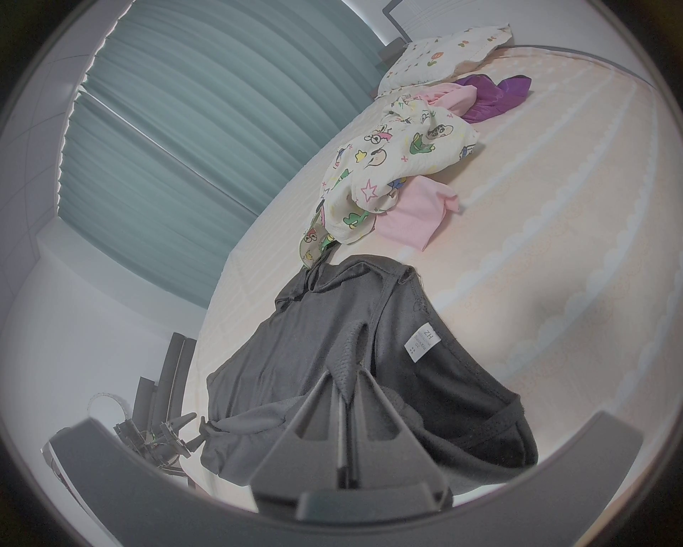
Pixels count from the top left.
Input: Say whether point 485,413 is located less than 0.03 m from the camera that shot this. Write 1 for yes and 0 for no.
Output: 0
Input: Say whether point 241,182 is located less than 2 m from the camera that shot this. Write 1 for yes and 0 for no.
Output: 1
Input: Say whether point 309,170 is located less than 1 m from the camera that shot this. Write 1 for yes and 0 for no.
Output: 1
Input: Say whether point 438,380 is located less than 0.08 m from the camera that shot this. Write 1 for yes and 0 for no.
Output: 0
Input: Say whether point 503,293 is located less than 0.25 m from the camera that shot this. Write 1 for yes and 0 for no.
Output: 1
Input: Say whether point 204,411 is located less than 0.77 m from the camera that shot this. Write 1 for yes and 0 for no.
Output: 1
